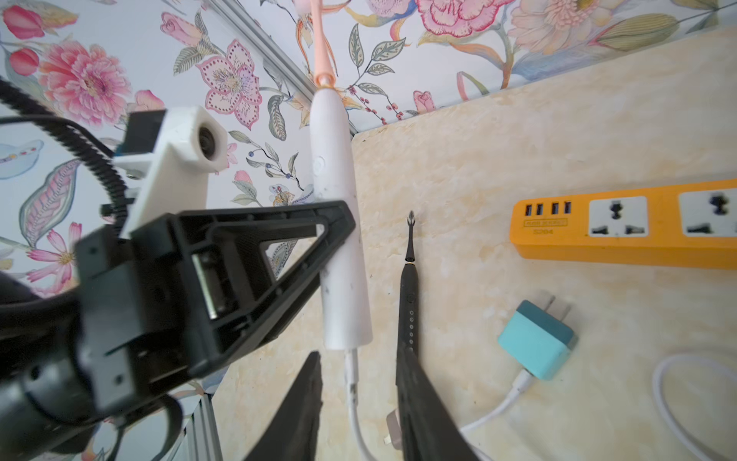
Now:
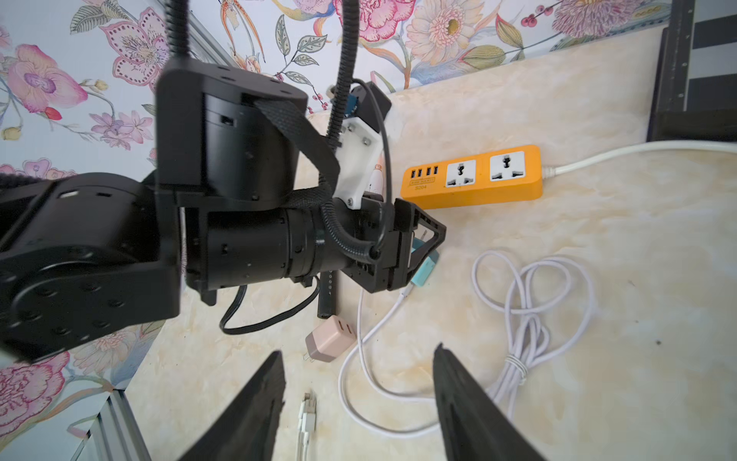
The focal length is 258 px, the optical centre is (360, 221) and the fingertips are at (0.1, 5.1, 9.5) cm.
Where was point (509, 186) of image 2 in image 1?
[728, 248]
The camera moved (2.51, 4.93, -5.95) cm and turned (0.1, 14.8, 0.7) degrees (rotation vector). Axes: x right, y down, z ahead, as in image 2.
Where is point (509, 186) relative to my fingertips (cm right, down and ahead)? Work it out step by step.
Same point in image 1: (728, 248)
Lens distortion: small
Corrected for the turn = (728, 248) rotated by (-0.1, -14.8, -0.7) degrees = (578, 239)
Shift in x = 578 - 509 = 69 px
Pixels from centre = 578 - 360 = 218 px
Depth = (focal length · move right - pixels from centre · move ahead) / shift = (258 · 2.51 - 218 · (-5.95)) / 69 = (647.58 - (-1297.1)) / 69 = 1944.68 / 69 = 28.2 cm
Right of the camera ≈ 16.4 cm
Down from the camera ≈ -3.6 cm
Offset = (right, down, depth) - fingertips = (16.4, -3.6, 28.2) - (0.1, 5.1, 9.5) = (16.3, -8.7, 18.7) cm
Between the fingers? no
